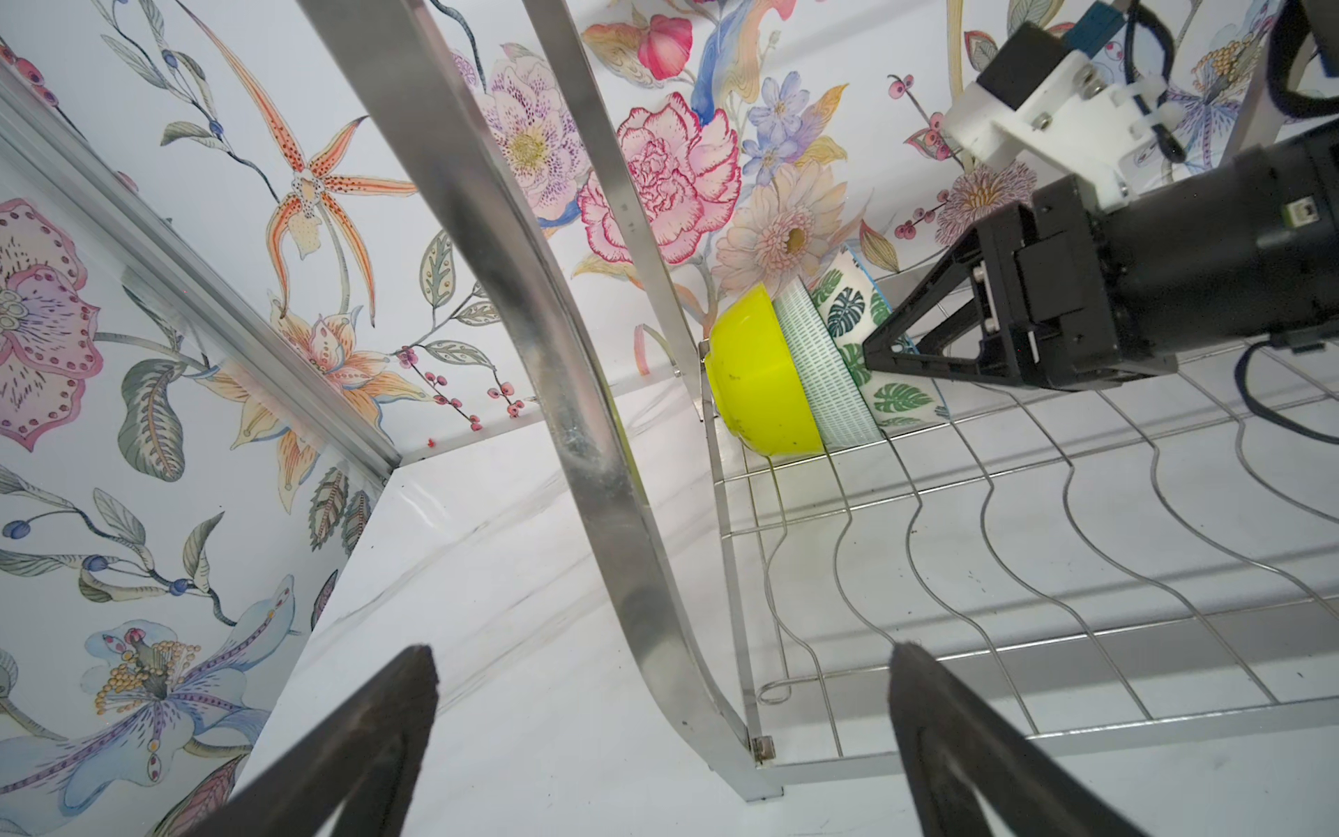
open gripper how much for the lime-yellow bowl (centimetres)? Just the number.
=> 5.0
Compute the real length of the lime-yellow bowl. (in centimetres) Just the number.
=> 9.1
distance from camera to the lime-yellow bowl (centimetres)? Just the number.
=> 27.1
